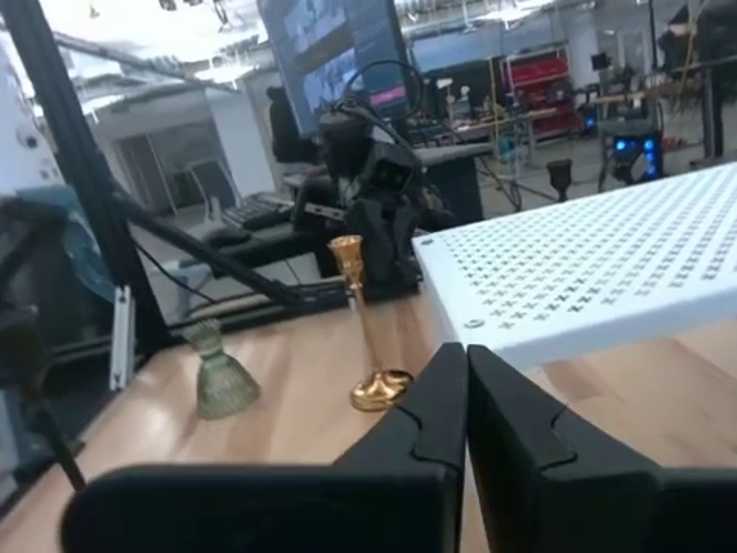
How far does the arm still need to advance before the fingertips are even with the gold holder near <378, 390>?
32.4 centimeters

Which horizontal and vertical shift centers the end effector on the gold holder near <378, 390>?
left by 5.1 centimeters; down by 21.7 centimeters

